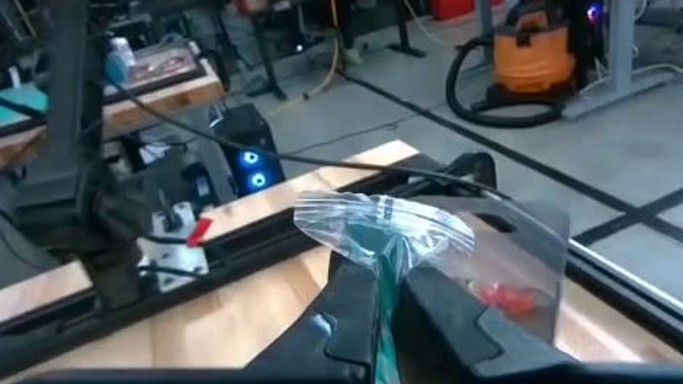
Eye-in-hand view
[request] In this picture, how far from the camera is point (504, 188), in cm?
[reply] Maybe 206.8 cm.
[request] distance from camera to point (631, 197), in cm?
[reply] It's 181.1 cm away.
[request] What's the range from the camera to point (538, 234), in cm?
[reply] It's roughly 35.9 cm from the lens.
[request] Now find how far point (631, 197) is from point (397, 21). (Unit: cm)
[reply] Roughly 322.7 cm.
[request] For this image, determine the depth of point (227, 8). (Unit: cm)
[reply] Point (227, 8) sits about 426.6 cm away.
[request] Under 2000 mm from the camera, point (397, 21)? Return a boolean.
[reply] False
